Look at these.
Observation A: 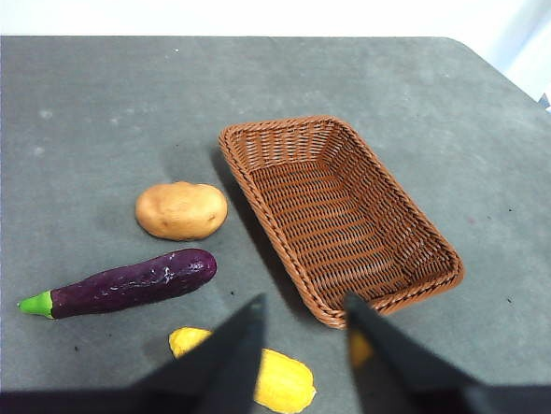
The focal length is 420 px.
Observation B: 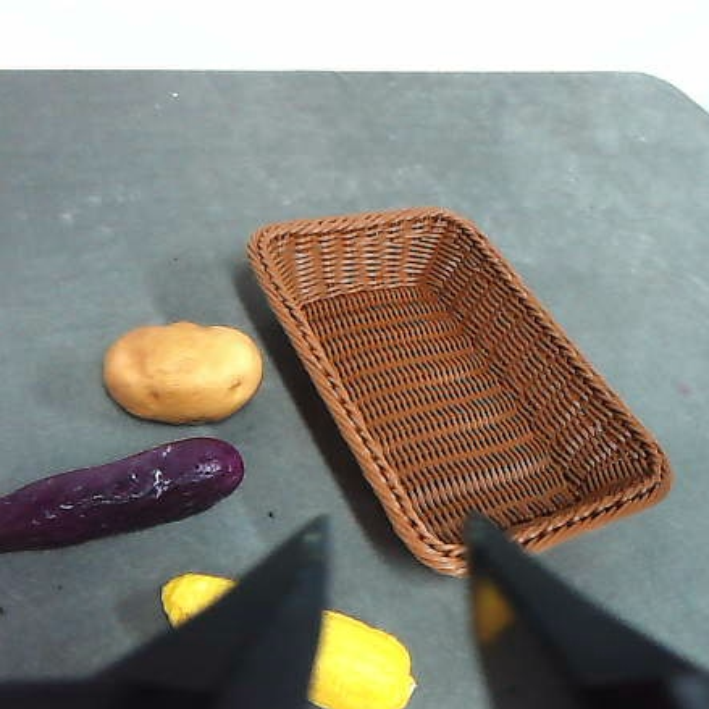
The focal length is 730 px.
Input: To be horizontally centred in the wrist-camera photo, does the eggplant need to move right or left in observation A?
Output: Right
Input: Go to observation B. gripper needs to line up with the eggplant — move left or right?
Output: Left
